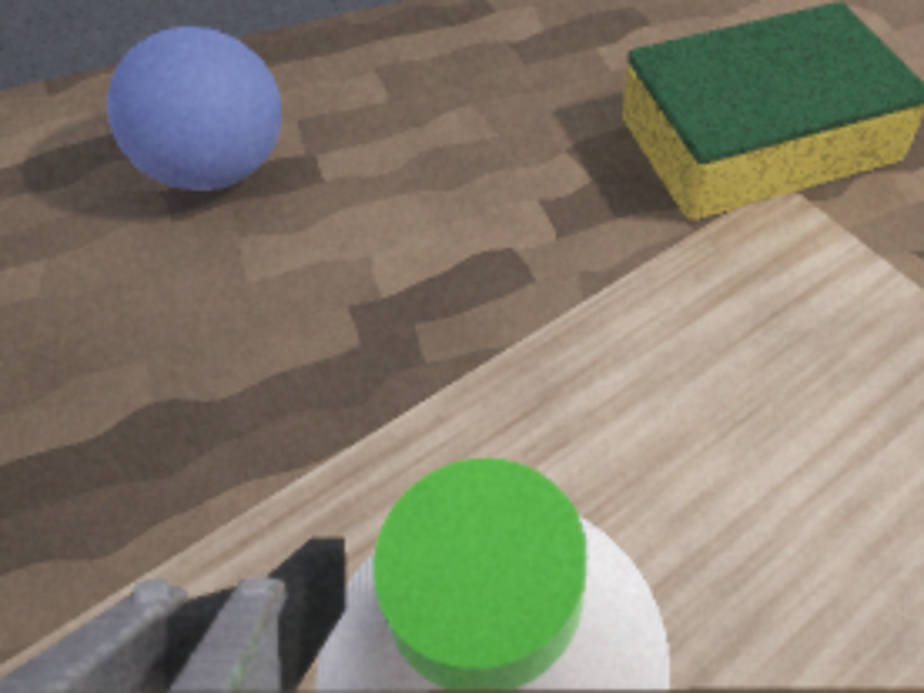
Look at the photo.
The camera sees the ball at pixel (195, 108) at a depth of 347 millimetres.
To reach the bottle at pixel (493, 594), the hand has to go left.
The Euclidean distance from the gripper fingertips to the spot at pixel (624, 122) is 298 millimetres.
The sponge at pixel (771, 108) appears at a camera distance of 376 millimetres.
Relative to my fingers, the sponge at pixel (771, 108) is on my right.
